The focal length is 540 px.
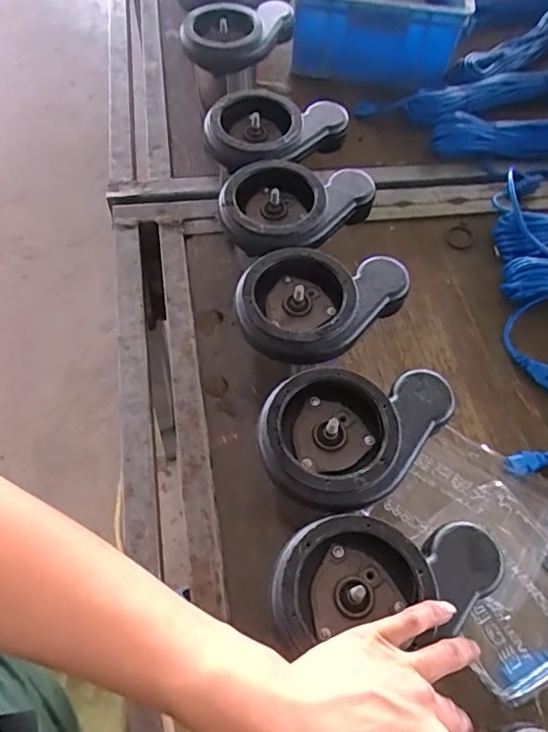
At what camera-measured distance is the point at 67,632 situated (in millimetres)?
247

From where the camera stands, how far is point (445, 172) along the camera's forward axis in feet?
3.107

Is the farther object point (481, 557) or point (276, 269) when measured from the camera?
point (276, 269)

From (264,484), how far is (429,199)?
0.555 meters

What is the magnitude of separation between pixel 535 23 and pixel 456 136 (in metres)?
0.494

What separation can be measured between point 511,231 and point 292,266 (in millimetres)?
434

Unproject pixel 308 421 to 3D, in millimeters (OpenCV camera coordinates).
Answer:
(30, 48, 466)

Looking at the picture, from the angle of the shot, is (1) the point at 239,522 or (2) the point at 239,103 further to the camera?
(2) the point at 239,103

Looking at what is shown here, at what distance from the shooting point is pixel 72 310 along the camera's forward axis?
1662mm

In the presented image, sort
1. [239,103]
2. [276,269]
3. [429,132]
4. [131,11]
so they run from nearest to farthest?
[276,269]
[239,103]
[429,132]
[131,11]

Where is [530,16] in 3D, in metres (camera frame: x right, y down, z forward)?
(0.559, -0.760, 1.174)

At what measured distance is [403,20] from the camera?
949 mm

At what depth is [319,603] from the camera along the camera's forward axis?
0.392 metres

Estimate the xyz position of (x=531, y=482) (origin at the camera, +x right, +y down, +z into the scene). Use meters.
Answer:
(0.294, 0.132, 0.615)

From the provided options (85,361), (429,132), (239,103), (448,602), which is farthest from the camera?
(85,361)

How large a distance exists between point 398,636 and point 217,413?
0.384 m

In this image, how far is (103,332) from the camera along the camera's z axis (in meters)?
1.634

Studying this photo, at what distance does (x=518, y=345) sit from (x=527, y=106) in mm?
539

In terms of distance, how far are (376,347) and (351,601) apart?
399mm

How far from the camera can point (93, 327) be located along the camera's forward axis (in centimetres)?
164.6

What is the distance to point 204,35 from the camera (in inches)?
31.62

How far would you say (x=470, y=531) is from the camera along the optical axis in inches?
16.04
